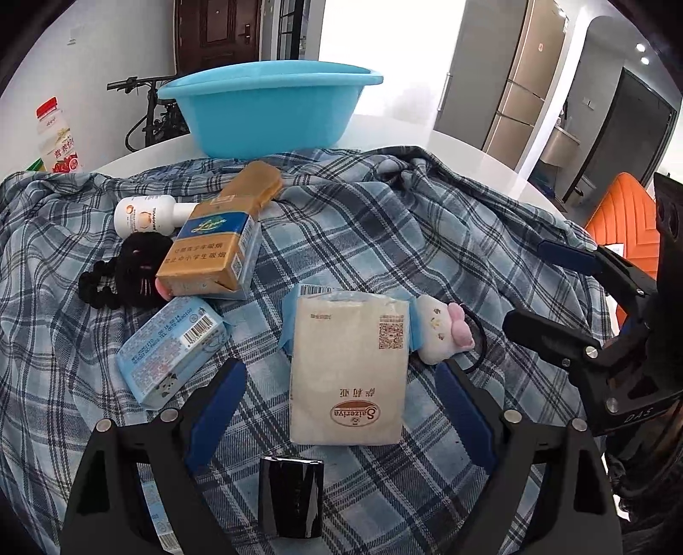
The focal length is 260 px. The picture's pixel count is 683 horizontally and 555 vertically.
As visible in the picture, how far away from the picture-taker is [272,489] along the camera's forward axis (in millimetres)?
90

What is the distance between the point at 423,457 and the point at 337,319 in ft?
0.32

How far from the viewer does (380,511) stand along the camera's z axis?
0.342ft

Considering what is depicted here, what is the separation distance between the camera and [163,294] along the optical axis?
145mm

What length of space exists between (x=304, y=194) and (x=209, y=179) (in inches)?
4.33

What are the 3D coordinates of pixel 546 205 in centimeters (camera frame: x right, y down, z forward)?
(38.7, -15.8, 36.3)

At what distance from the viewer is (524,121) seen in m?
1.16

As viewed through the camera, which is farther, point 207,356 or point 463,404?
point 207,356

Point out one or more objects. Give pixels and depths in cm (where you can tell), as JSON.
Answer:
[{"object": "blue basin", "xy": [269, 107], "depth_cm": 20.6}, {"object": "blue plaid cloth", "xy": [363, 222], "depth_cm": 23.2}, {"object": "black hair tie toy", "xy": [128, 273]}, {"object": "orange chair", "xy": [623, 222]}, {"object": "white bottle", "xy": [145, 216], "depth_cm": 17.2}, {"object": "white bunny hair tie", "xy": [444, 331]}]

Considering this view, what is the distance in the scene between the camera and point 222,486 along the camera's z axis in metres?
0.10

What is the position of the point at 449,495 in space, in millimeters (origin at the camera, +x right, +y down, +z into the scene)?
(62, 117, 105)

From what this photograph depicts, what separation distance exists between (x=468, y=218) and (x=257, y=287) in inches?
8.22

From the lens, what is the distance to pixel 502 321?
173 mm

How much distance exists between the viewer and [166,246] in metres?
0.16

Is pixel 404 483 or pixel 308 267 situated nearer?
pixel 404 483

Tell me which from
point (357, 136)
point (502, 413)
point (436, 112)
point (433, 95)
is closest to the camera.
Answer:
point (502, 413)

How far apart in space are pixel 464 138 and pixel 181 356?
1928 millimetres

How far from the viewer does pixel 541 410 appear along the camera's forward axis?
14.4 cm
